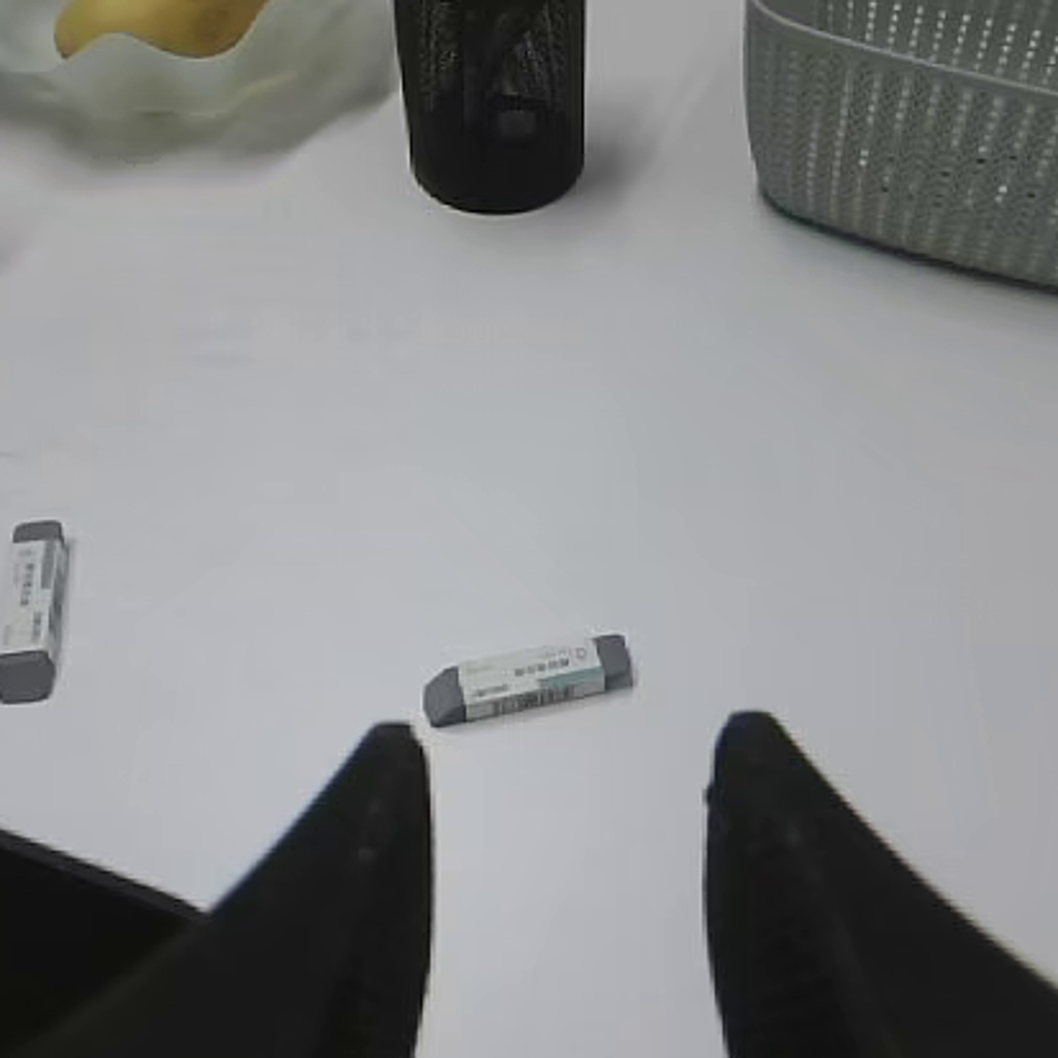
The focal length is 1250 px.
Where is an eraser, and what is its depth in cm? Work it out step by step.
Pixel: (529, 680)
Edges: (423, 701), (629, 659)
Apparent size = sqrt((629 - 423)**2 + (701 - 659)**2) = 210 px
Actual size ~ 6.4 cm
Distance = focal length * actual size / apparent size = 1250 * 6.4 / 210 = 38.1 cm
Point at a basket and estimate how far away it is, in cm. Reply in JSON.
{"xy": [1049, 137], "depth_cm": 44.6}
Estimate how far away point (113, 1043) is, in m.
0.070
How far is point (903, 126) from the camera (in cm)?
46.3
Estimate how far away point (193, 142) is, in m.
0.549
